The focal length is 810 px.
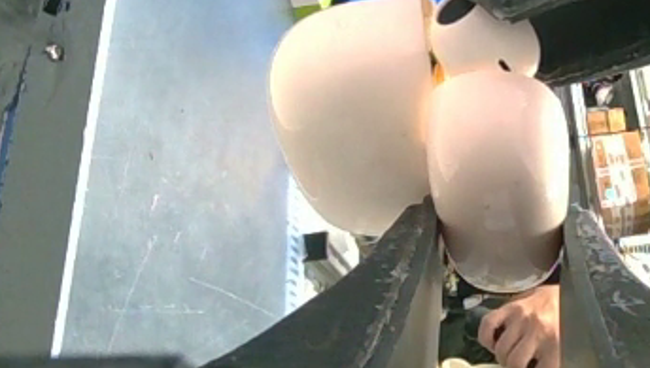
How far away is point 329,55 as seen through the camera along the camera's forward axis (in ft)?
0.43

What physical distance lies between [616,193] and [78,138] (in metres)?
3.63

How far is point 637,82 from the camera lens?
3.94 metres

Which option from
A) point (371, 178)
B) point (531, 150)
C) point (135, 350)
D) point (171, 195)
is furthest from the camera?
point (171, 195)

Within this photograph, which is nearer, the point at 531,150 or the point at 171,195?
the point at 531,150

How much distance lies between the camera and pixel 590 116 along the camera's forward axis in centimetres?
397.5

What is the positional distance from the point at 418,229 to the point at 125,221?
1.382 feet

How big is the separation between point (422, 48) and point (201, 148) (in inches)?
20.73

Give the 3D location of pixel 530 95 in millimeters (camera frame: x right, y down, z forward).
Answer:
(30, -13, 117)

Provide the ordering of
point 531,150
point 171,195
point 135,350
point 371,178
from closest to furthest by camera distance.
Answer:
point 531,150 → point 371,178 → point 135,350 → point 171,195

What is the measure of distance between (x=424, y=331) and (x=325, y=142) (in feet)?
0.14

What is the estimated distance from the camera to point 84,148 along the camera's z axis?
1.605 ft

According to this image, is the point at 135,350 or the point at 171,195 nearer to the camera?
the point at 135,350

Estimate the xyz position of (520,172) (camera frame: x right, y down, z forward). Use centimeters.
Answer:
(2.9, -0.2, 11.8)

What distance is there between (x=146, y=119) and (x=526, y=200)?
46.9 centimetres

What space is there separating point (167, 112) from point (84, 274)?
15.6 cm

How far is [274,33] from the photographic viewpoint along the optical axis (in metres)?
0.85

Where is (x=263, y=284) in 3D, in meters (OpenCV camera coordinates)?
(-0.048, 0.085, 0.741)

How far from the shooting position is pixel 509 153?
11.7cm

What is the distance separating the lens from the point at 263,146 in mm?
778

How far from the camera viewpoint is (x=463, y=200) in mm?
123

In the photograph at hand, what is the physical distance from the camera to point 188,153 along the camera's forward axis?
62.3 cm
